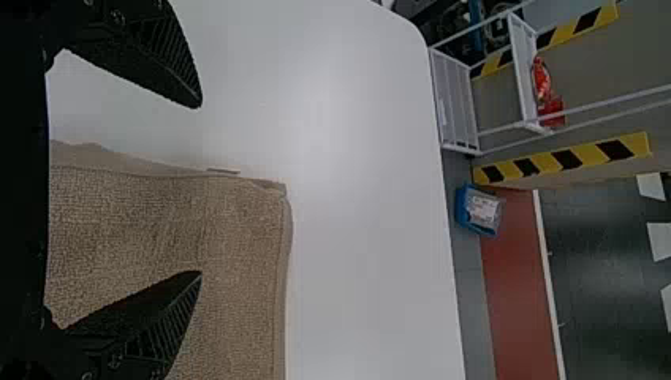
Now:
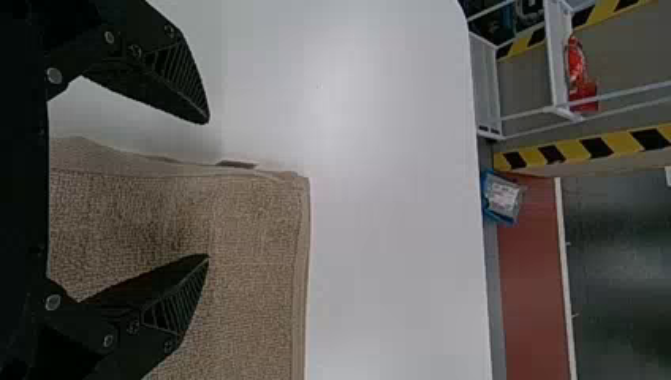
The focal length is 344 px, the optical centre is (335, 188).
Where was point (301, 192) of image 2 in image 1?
[280, 196]
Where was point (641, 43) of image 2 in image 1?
[598, 62]
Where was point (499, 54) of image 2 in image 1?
[472, 74]
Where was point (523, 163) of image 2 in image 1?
[500, 177]
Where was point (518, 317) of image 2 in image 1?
[505, 328]
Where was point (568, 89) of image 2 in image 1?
[537, 105]
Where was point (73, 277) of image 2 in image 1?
[85, 269]
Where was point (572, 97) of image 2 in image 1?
[540, 112]
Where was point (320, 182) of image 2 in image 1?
[298, 189]
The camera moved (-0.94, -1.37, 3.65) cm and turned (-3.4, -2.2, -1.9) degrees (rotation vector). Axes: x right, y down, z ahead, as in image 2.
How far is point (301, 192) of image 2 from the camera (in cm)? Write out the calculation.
Match in image 1: (280, 196)
Lens distortion: small
With the camera's turn undone = (280, 196) rotated by (3.4, 2.2, 1.9) degrees = (294, 174)
Shift in y = 174 − 192 = -18 px
Pixels from centre = 174 − 188 = -14 px
Depth = (focal length × move down − pixels from centre × move ahead) / shift = (344 × (-1.37) − (-14) × 3.65) / (-18) = (-471.28 − (-51.1)) / (-18) = -420.18 / (-18) = 23.3 cm
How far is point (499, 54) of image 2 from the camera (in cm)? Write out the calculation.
Match in image 1: (472, 74)
Lens distortion: small
With the camera's turn undone = (472, 74) rotated by (3.4, 2.2, 1.9) degrees = (495, 54)
Shift in x = 495 − 499 = -4 px, too small to triangulate
Depth by eye ≈ 195.5 cm
